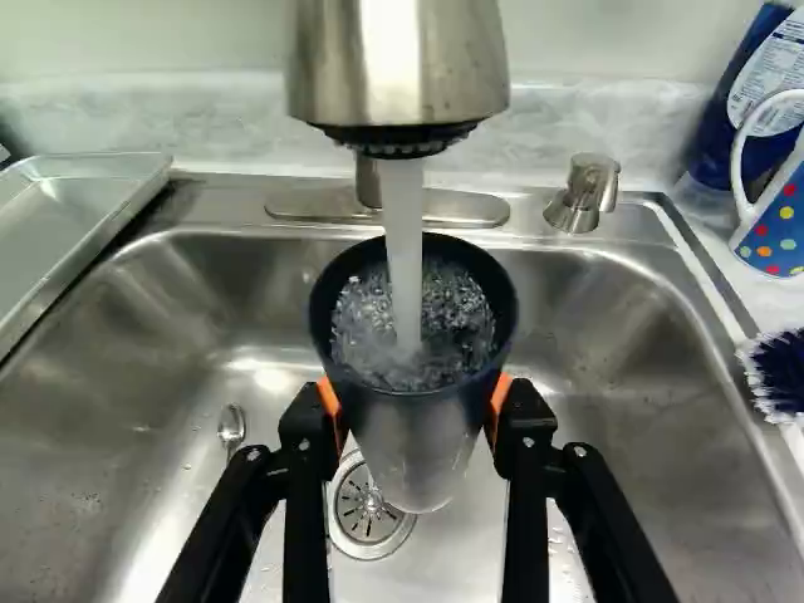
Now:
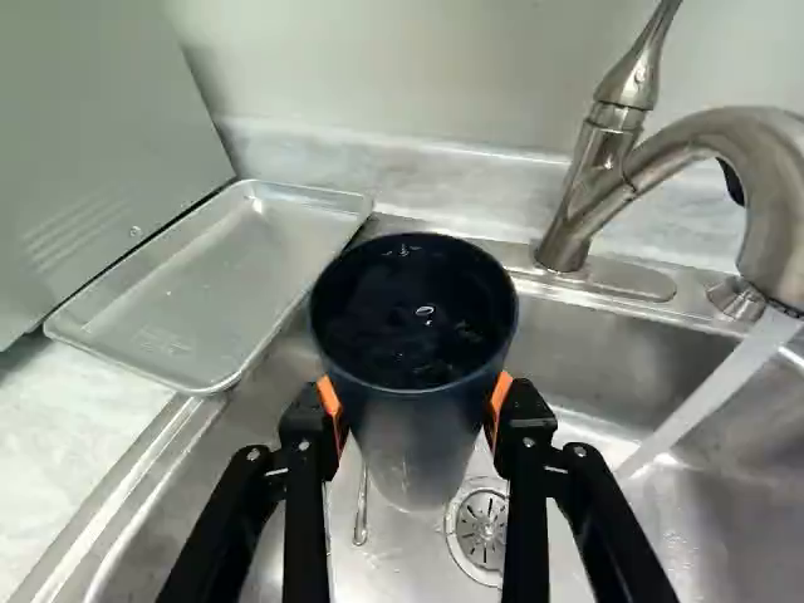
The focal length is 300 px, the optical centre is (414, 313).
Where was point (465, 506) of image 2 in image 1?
[347, 482]
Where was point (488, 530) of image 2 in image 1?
[369, 501]
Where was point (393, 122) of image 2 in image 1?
[174, 57]
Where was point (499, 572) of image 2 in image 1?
[380, 541]
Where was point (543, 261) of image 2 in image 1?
[364, 200]
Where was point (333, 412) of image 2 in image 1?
on the gripper
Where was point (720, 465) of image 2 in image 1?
[588, 386]
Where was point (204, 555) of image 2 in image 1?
on the gripper
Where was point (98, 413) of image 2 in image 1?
out of view
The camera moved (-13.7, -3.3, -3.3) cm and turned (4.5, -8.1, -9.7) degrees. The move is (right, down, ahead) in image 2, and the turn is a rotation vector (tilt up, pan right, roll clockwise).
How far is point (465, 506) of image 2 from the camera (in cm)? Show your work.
In image 1: (347, 482)
Lens distortion: small
Corrected for the turn = (347, 482) rotated by (-4.5, 8.1, 9.7) degrees = (358, 498)
Disparity in x = 358 - 465 = -107 px
Pixels from centre = 358 - 414 = -56 px
Depth = (focal length * move right - pixels from centre * move ahead) / disparity = (300 * (-13.7) - (-56) * (-3.3)) / (-107) = (-4110 - 184.8) / (-107) = -4294.8 / (-107) = 40.1 cm
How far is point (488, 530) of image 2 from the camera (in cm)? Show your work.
In image 1: (369, 501)
Lens distortion: small
Corrected for the turn = (369, 501) rotated by (-4.5, 8.1, 9.7) degrees = (376, 524)
Disparity in x = 376 - 488 = -112 px
Pixels from centre = 376 - 414 = -38 px
Depth = (focal length * move right - pixels from centre * move ahead) / disparity = (300 * (-13.7) - (-38) * (-3.3)) / (-112) = (-4110 - 125.4) / (-112) = -4235.4 / (-112) = 37.8 cm
